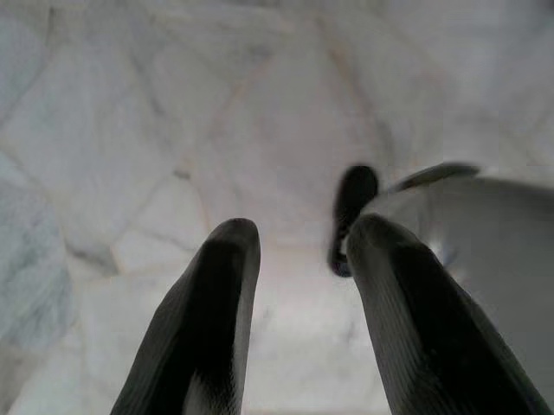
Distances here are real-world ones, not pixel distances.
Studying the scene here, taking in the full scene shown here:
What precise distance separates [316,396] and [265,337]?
5.94 inches

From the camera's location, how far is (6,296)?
28.43 inches

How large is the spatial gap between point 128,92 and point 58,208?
10.60 inches

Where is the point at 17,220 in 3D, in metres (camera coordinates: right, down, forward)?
(-0.529, 0.029, 0.707)

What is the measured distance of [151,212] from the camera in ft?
2.235

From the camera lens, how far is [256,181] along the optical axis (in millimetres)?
656

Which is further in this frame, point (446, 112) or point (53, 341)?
point (53, 341)

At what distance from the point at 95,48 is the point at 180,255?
44.2cm

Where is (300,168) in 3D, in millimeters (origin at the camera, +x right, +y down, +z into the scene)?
(38, -70, 649)

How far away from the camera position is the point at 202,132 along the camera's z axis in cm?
66.4

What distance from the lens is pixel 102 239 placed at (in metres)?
0.695

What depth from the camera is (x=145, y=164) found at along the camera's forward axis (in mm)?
674

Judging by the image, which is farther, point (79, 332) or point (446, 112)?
point (79, 332)

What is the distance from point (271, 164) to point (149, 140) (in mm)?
239

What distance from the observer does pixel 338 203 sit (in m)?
0.653

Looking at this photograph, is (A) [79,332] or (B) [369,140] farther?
(A) [79,332]

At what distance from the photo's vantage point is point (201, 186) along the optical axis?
0.671 meters

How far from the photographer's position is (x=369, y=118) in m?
0.640

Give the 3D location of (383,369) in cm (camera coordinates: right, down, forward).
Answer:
(2.5, 3.9, 8.4)

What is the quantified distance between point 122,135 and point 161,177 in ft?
0.372

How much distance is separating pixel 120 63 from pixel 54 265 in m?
0.426
